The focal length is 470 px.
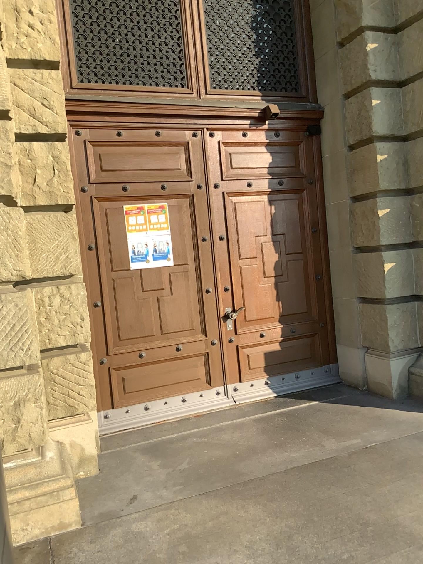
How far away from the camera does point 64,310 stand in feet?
11.1

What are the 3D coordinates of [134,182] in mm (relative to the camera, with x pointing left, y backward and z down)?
(711, -4375, -868)

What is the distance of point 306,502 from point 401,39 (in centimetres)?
405

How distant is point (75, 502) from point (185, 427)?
1.46m

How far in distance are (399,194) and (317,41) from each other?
6.22 feet

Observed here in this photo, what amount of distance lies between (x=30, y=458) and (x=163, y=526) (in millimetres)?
892

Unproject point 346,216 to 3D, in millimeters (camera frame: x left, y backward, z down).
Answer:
(-1398, -4836, -619)

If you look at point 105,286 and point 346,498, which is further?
point 105,286

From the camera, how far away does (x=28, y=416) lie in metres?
2.83

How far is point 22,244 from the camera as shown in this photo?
2.82 metres

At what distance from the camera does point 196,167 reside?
4.57 m

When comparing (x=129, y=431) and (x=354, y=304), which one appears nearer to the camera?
(x=129, y=431)

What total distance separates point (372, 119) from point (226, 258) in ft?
6.29

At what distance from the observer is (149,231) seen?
4438mm

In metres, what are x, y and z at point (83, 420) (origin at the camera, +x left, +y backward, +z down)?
(0.93, -3.43, 1.06)

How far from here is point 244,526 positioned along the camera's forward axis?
103 inches

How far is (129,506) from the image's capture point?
2.92 metres

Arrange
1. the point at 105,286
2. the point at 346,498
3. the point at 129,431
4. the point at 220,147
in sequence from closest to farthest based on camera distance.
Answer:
the point at 346,498 → the point at 129,431 → the point at 105,286 → the point at 220,147

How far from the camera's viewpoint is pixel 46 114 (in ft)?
10.7

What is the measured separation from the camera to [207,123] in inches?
181

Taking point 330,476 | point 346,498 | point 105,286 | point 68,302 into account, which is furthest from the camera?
point 105,286

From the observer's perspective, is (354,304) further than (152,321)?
Yes

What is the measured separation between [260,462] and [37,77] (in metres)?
3.12
